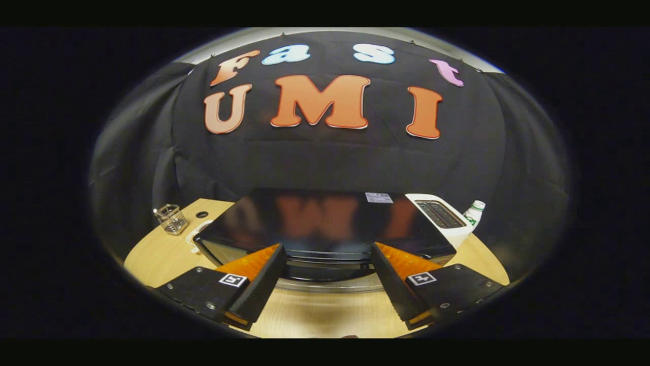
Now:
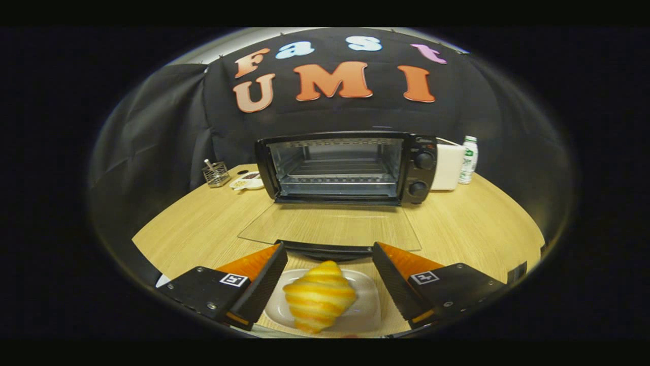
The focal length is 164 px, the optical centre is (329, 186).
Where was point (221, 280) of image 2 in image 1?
on the gripper
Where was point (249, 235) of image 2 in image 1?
hidden
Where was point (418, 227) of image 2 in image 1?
hidden
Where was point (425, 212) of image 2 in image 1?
hidden
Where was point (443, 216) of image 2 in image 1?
hidden
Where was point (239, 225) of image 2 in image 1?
hidden
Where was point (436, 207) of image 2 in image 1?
hidden
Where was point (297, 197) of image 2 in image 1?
hidden
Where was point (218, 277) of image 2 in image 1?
on the gripper
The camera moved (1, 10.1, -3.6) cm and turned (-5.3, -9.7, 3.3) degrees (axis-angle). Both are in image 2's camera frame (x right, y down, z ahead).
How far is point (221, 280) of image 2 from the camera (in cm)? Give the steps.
In image 1: it moves with the camera, so can't triangulate
Depth by eye ≈ 6.1 cm
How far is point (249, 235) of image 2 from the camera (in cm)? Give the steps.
In image 1: hidden, so can't triangulate
Depth by eye ≈ 29.7 cm
